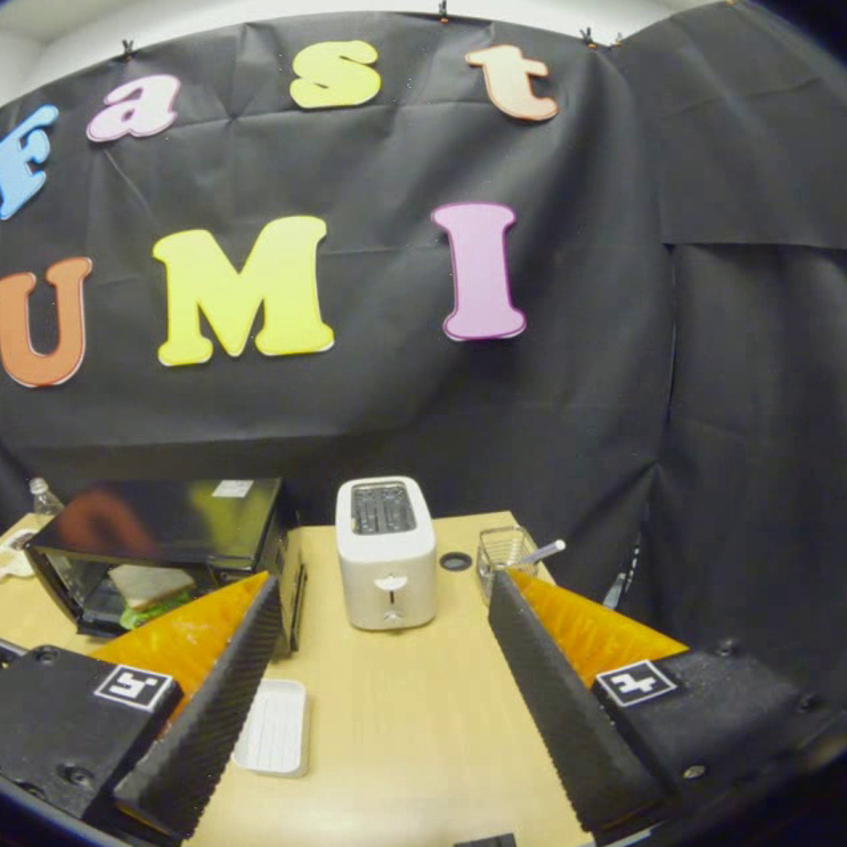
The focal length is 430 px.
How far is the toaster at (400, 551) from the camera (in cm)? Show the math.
Physical span ≈ 11.4 cm
Edge pixels: (339, 558), (434, 548)
Span in the image = √((434 - 339)² + (558 - 548)²) = 96 px
Depth = focal length × physical span / span in the image = 430 × 11.4 / 96 = 51.1 cm
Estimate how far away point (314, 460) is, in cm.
83.7
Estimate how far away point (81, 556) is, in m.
0.404
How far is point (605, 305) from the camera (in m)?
0.765
